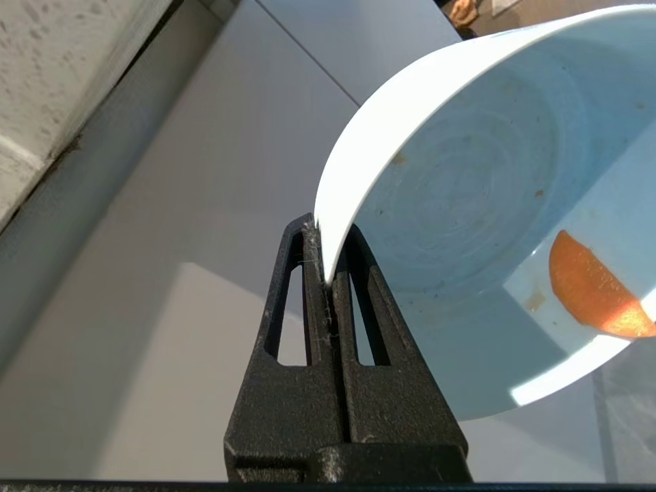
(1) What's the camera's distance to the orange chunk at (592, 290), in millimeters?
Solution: about 160 mm
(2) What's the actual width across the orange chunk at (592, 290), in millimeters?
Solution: about 20 mm
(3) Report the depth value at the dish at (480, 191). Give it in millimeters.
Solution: about 168 mm
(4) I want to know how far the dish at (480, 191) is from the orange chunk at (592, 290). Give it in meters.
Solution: about 0.053 m
